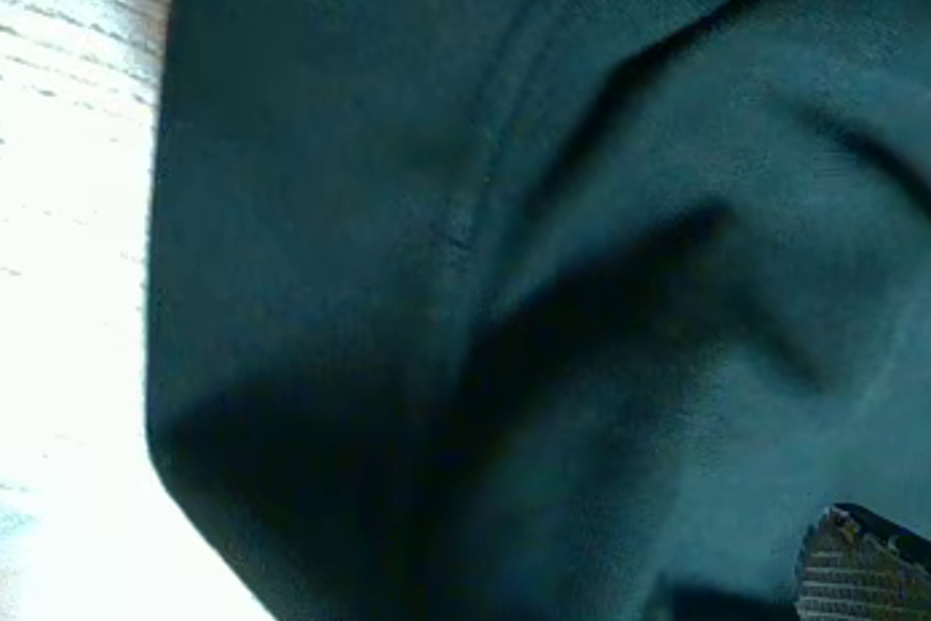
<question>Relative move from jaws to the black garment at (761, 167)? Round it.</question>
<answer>8 cm right / 0 cm up / 11 cm forward</answer>
